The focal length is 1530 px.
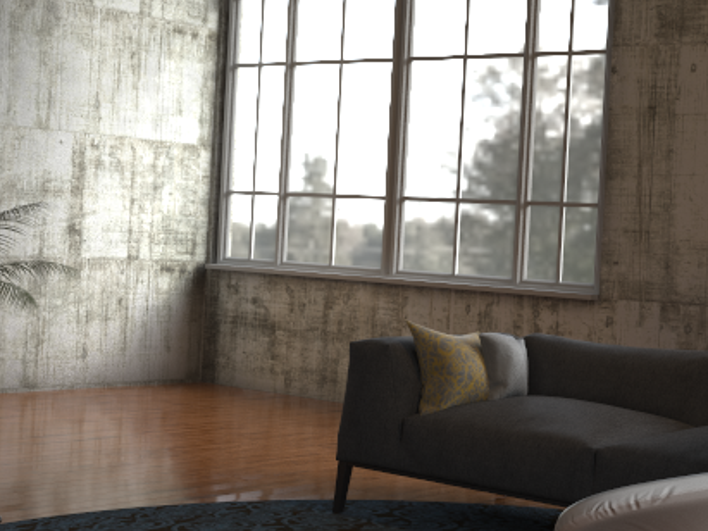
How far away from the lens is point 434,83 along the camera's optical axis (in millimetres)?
11171

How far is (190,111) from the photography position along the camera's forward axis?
40.9ft

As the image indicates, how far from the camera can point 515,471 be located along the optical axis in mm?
6386

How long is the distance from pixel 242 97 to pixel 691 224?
438 centimetres

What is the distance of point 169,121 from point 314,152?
4.05 ft

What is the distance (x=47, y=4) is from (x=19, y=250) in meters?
1.82

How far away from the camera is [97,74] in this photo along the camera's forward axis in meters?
11.8

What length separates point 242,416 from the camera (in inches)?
417

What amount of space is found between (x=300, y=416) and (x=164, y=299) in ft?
7.09

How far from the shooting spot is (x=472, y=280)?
10880mm

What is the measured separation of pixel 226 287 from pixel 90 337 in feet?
4.05

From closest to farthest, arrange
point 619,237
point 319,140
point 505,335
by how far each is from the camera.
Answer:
point 505,335 < point 619,237 < point 319,140

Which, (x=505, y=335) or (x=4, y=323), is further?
(x=4, y=323)

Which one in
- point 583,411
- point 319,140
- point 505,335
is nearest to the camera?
point 583,411

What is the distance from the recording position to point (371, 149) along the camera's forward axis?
38.0ft

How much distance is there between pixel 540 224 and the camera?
1052 centimetres

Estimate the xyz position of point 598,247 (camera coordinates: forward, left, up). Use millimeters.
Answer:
(10141, -1639, 121)

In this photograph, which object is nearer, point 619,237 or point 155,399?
point 619,237

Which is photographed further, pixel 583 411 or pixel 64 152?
pixel 64 152

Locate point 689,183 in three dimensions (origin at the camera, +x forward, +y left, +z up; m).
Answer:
(9.64, -2.15, 0.52)

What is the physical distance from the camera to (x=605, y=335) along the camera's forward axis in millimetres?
10055

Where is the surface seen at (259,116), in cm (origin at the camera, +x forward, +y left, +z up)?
(1241, 76, 120)

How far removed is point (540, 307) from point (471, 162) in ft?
4.03
